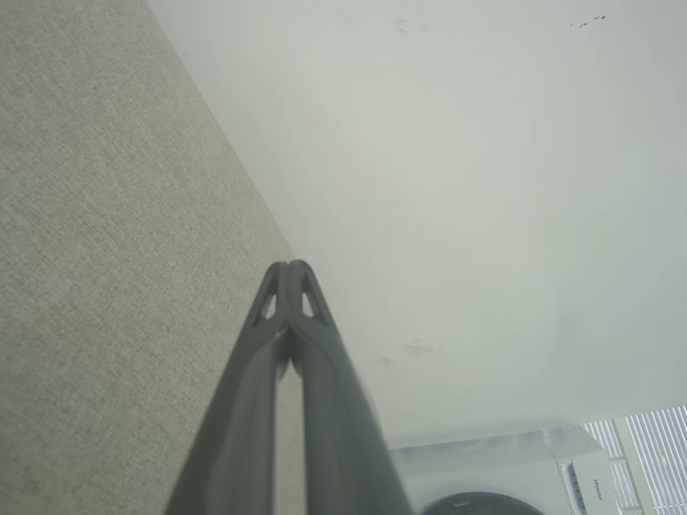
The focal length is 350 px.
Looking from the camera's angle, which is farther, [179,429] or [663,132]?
[663,132]

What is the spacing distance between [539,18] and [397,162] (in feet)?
0.921

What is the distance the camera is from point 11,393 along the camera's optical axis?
0.120 meters

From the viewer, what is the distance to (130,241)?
19.3 centimetres

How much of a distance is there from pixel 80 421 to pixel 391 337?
798 mm

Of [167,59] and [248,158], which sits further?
[248,158]

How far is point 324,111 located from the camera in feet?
1.880

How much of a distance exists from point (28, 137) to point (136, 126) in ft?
0.285

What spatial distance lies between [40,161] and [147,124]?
0.337 feet

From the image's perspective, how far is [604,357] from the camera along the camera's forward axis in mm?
933

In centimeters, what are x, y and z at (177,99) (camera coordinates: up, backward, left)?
(14.2, -29.4, 14.8)

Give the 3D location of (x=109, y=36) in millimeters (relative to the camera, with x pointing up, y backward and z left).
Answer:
(161, -227, 168)

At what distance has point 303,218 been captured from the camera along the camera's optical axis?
692mm

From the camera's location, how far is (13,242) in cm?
13.1

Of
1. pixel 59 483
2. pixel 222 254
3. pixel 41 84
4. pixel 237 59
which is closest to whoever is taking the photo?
pixel 59 483

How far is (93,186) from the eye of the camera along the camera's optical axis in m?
0.178

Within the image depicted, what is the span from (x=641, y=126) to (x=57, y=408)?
32.15 inches

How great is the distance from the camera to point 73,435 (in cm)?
13.8

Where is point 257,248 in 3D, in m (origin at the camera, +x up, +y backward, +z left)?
(0.009, -0.355, 0.088)

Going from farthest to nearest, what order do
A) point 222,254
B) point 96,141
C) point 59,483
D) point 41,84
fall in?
point 222,254 → point 96,141 → point 41,84 → point 59,483

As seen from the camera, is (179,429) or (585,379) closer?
(179,429)

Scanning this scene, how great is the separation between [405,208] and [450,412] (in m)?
0.713

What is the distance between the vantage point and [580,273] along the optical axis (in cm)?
78.0
